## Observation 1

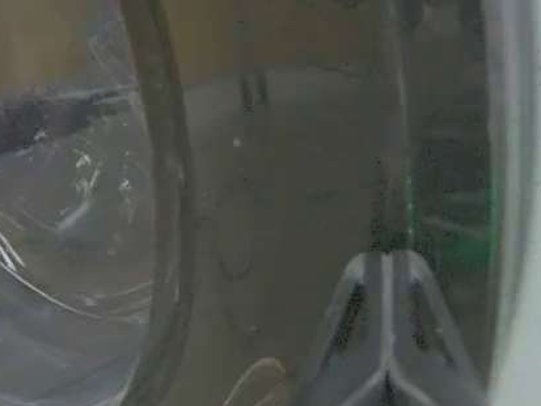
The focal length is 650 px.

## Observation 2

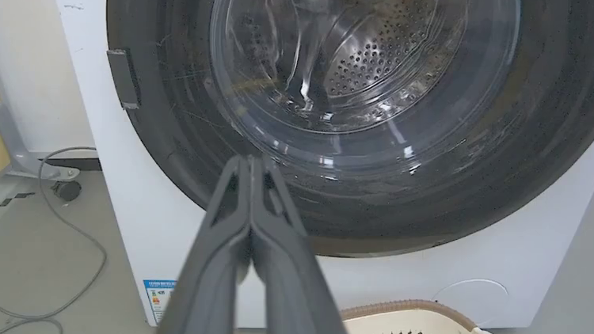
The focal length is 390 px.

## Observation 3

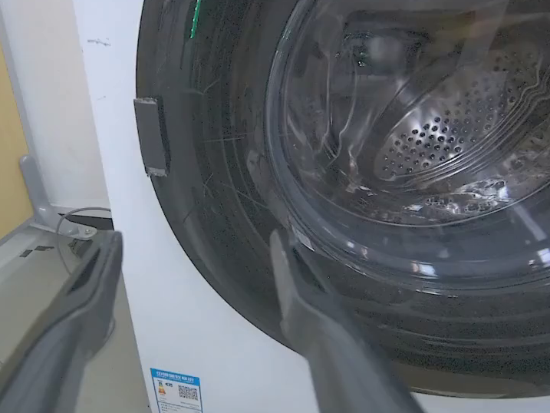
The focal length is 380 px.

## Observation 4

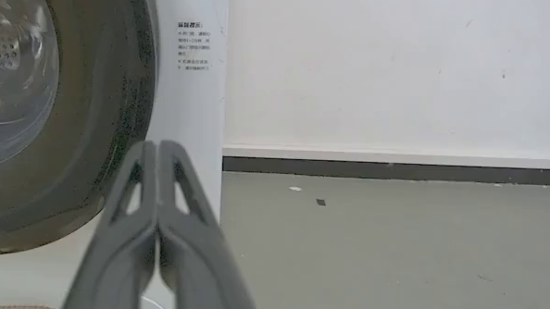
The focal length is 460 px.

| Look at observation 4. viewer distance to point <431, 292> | 847 millimeters |
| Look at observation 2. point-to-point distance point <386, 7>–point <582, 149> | 244 millimeters |
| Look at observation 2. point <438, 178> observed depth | 461 millimeters |
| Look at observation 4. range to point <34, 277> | 537 millimeters |
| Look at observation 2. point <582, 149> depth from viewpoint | 407 millimeters |
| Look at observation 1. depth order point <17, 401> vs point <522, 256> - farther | Point <17, 401> |
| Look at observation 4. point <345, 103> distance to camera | 1008 millimeters |
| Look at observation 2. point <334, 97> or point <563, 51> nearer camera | Point <563, 51> |
